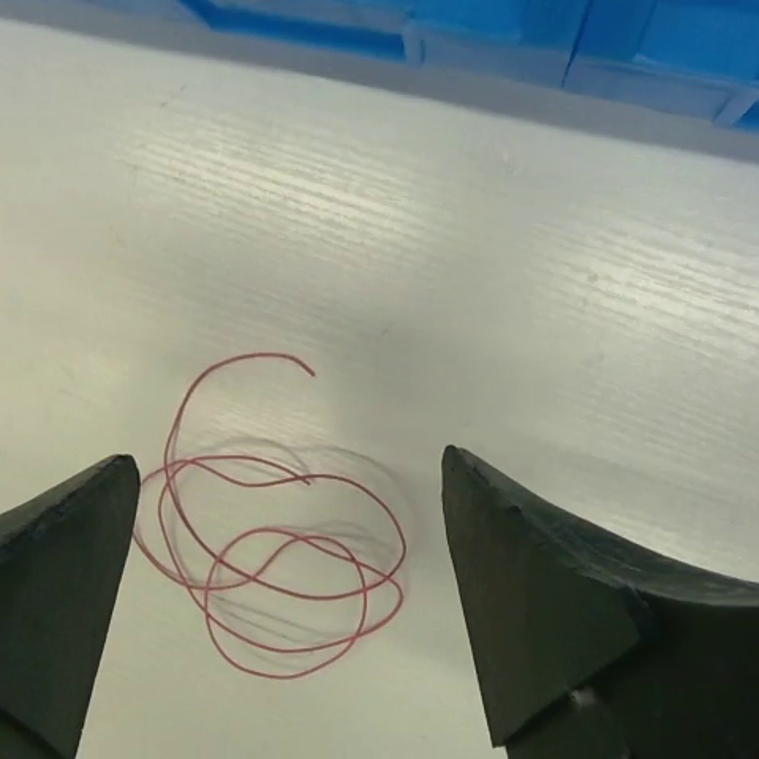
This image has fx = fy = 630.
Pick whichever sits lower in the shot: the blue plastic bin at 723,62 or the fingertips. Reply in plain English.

The fingertips are lower in the shot.

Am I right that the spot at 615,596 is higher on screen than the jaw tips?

No.

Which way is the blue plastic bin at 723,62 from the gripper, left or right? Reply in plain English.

Right, I think.

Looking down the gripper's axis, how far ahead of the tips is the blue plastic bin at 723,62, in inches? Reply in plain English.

Close to 2.5 inches.

